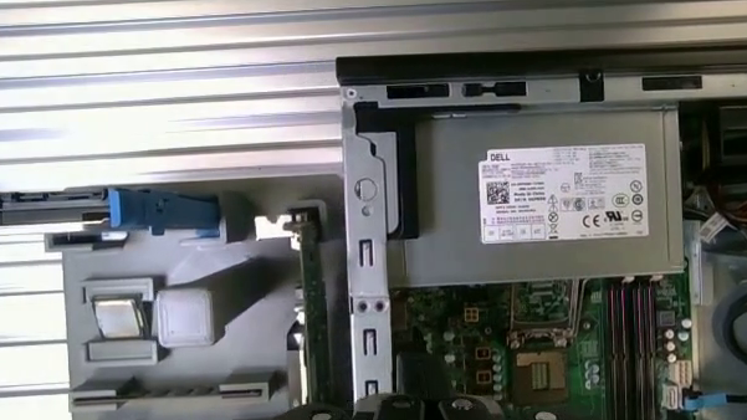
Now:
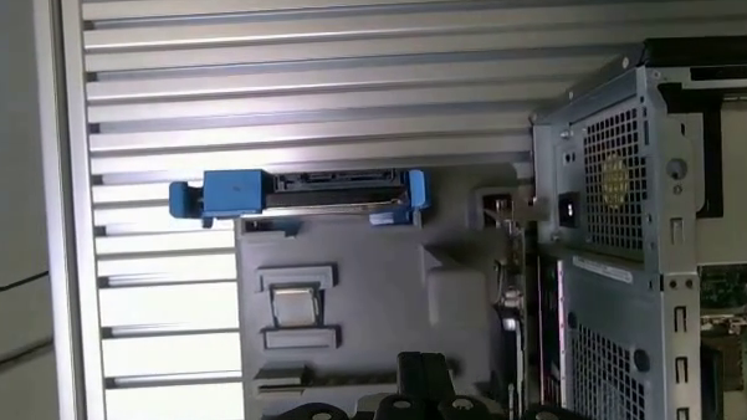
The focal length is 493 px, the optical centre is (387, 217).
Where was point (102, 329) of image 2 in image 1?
out of view
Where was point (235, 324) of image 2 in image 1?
[63, 336]
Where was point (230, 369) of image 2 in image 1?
[59, 381]
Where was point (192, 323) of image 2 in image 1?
[22, 335]
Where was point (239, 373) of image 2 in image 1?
[67, 385]
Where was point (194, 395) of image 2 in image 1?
[24, 407]
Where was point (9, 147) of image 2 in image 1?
out of view
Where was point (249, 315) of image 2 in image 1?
[72, 326]
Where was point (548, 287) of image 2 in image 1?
hidden
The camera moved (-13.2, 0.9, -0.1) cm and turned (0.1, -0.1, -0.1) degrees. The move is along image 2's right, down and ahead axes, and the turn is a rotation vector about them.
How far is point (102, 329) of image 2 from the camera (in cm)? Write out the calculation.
In image 1: out of view, so can't triangulate
Estimated depth ≈ 38.1 cm
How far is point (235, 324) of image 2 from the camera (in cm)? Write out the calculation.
In image 1: (63, 336)
Lens distortion: small
With the camera's turn undone = (63, 336) rotated by (-0.1, 0.1, 0.1) degrees = (64, 336)
Parallax in x = 64 - 235 = -171 px
Pixels from centre = 64 - 387 = -323 px
Depth = (focal length × move right - pixels from centre × move ahead) / parallax = (493 × (-13.2) - (-323) × (-0.1)) / (-171) = (-6507.6 - 32.3) / (-171) = -6539.9 / (-171) = 38.2 cm
